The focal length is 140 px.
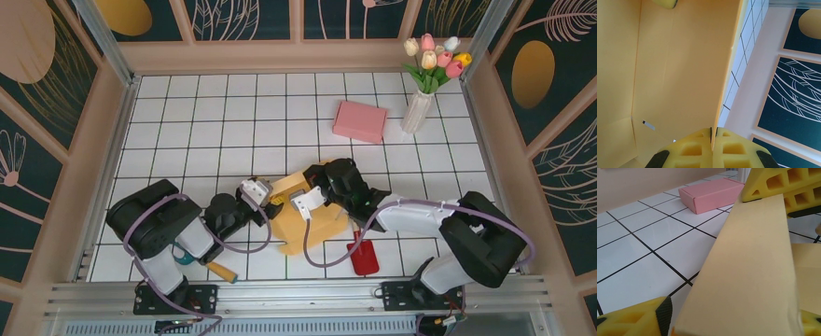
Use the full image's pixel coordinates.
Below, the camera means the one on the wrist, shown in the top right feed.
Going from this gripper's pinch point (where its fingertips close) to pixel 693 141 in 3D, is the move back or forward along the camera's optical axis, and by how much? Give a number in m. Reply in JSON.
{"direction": "back", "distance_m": 0.022}

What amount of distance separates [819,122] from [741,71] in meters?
0.317

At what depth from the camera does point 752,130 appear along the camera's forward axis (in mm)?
527

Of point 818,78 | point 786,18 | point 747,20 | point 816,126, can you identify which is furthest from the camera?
point 786,18

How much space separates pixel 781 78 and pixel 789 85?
3.9cm

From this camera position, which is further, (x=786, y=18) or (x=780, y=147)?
(x=786, y=18)

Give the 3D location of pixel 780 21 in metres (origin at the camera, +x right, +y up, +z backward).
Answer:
(0.330, 0.297, -0.633)

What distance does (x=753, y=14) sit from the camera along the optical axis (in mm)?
451

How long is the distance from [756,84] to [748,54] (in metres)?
0.130

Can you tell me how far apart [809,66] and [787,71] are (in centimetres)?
8.0

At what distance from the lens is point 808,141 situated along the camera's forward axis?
464mm

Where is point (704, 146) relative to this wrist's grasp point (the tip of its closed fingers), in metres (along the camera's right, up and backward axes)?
(-0.005, 0.004, 0.025)

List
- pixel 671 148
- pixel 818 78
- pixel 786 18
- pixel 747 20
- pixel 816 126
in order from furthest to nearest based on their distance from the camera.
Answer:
pixel 786 18 > pixel 818 78 > pixel 816 126 > pixel 747 20 > pixel 671 148

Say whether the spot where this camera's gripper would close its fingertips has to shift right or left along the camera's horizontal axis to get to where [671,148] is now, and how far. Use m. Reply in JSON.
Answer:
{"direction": "left", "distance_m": 0.020}

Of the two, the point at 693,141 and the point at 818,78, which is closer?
the point at 693,141

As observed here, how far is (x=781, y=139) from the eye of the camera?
19.29 inches

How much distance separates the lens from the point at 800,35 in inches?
22.97

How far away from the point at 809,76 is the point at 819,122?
0.553 feet

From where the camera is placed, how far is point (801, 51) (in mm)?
563

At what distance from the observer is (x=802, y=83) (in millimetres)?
524

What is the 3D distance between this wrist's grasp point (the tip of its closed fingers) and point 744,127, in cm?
48.4

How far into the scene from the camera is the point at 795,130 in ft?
1.591

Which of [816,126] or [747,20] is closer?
[747,20]

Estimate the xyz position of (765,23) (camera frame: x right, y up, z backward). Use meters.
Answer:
(0.267, 0.291, -0.650)

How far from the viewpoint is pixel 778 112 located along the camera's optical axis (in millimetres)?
519

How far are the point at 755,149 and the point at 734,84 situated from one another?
43.2 cm

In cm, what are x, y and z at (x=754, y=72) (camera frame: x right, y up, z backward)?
(19.6, 5.7, -59.5)
